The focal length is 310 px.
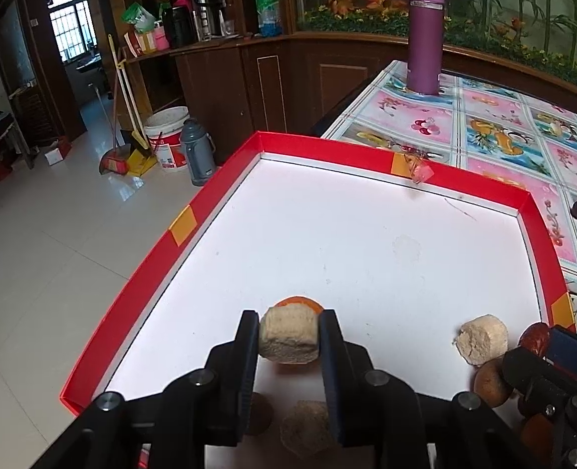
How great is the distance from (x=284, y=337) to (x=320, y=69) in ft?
4.695

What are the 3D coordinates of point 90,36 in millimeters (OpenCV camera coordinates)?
(-3342, -3397, 3572)

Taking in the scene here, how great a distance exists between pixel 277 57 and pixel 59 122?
2768 mm

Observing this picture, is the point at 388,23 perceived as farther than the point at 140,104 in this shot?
No

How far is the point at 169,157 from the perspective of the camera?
1710mm

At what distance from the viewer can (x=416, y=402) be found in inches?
2.52

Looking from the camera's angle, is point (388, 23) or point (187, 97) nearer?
point (388, 23)

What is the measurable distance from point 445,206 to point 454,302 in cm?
9.7

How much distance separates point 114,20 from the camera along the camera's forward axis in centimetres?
130.7

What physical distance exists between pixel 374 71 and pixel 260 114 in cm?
60.0

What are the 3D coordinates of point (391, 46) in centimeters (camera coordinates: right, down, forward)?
(43.1, -78.9, 106.0)

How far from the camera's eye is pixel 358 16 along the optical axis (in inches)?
42.26

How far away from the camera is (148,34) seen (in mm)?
1322

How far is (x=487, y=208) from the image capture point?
23.3 cm

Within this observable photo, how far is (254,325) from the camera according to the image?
10.7 centimetres

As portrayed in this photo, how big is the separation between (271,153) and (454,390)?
241 millimetres

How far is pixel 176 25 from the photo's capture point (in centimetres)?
121.2

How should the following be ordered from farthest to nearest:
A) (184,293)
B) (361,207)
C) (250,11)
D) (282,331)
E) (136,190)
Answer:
(136,190), (250,11), (361,207), (184,293), (282,331)

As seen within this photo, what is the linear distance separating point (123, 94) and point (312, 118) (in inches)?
48.63

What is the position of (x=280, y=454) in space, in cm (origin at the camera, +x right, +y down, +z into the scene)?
(-0.3, 10.1, 11.4)

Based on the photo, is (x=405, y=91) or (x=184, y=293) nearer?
(x=184, y=293)

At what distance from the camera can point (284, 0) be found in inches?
43.13

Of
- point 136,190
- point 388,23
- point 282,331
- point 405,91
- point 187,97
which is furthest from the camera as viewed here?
point 136,190
